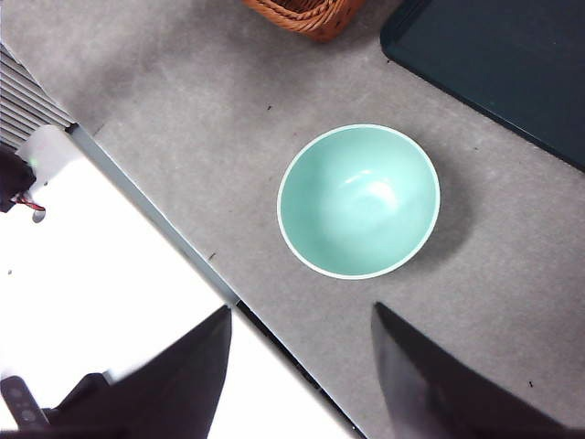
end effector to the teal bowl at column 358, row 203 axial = 22.7 centimetres.
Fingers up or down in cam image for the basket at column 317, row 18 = Up.
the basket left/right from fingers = Right by 1.5 centimetres.
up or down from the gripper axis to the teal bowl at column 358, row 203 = Down.
